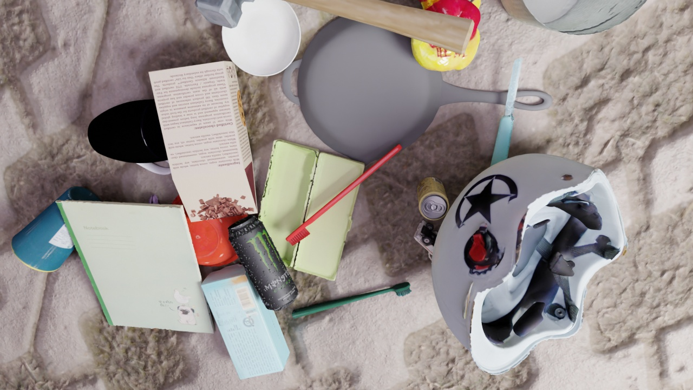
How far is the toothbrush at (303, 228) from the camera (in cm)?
68.4
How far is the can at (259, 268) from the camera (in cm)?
70.9
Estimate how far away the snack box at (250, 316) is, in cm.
76.6
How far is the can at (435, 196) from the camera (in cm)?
66.3
